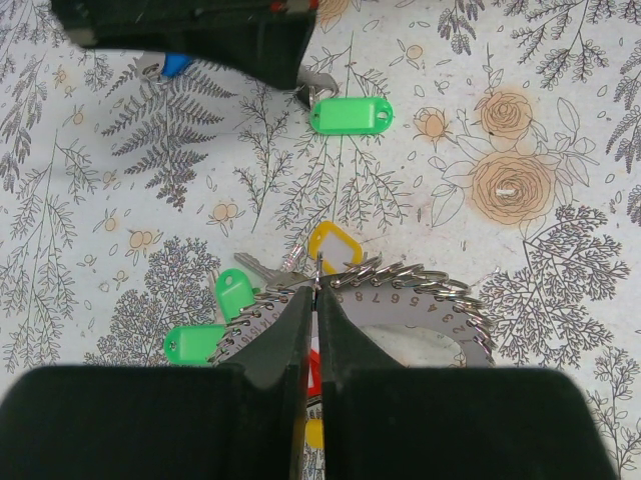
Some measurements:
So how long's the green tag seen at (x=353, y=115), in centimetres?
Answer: Around 4.7 cm.
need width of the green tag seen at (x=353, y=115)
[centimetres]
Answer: Around 2.1 cm.
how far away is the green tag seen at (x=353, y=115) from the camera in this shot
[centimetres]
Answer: Around 22.2 cm.
